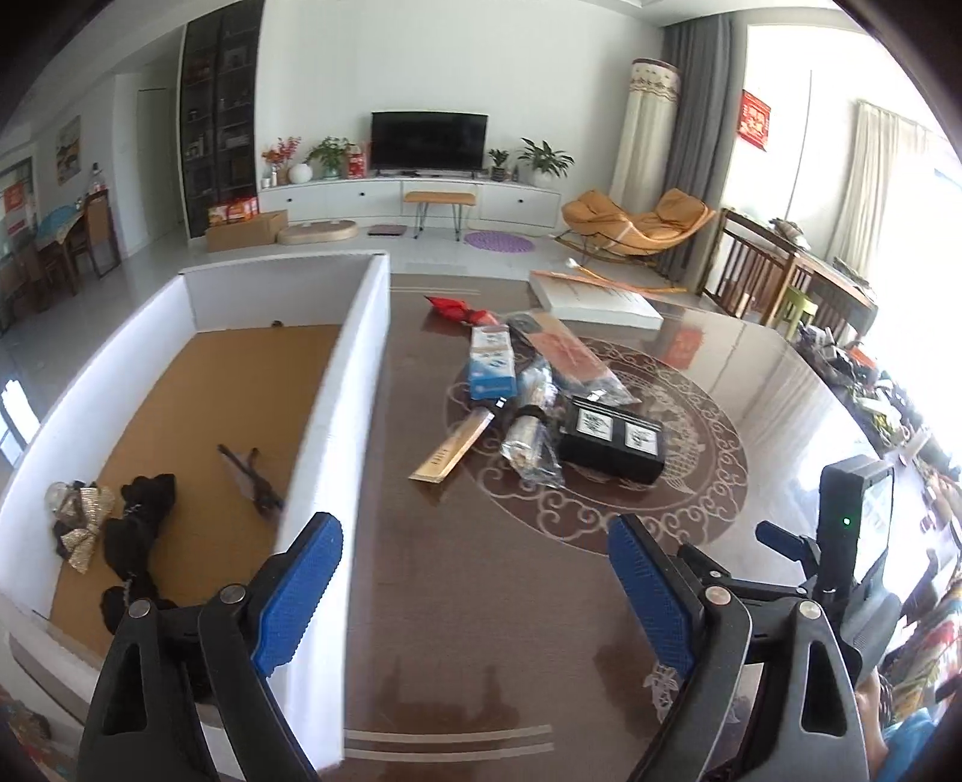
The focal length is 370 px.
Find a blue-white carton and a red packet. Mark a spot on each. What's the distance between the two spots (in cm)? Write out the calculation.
Blue-white carton: pixel (492, 365), depth ~ 35.1 cm
Red packet: pixel (454, 305), depth ~ 48.6 cm
Offset across the image ~ 10.9 cm
Depth offset = 48.6 - 35.1 = 13.5 cm
Distance = sqrt(offset across the image**2 + depth offset**2) = sqrt(10.9**2 + 13.5**2) = 17.4 cm
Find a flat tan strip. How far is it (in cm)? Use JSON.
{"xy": [454, 448], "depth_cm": 30.7}
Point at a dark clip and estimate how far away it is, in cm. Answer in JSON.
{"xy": [250, 474], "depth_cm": 27.8}
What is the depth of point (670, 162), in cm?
204.6
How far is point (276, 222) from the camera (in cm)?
228.2
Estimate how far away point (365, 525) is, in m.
0.27
